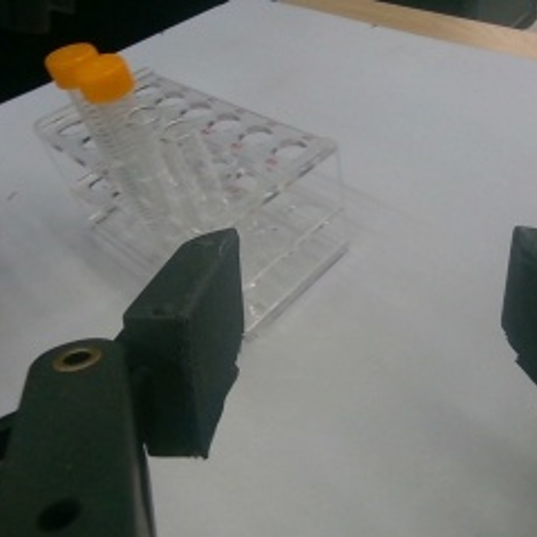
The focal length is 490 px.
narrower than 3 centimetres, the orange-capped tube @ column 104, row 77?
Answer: yes
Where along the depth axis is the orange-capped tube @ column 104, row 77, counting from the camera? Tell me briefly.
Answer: The z-distance from the camera to the orange-capped tube @ column 104, row 77 is 188 millimetres.
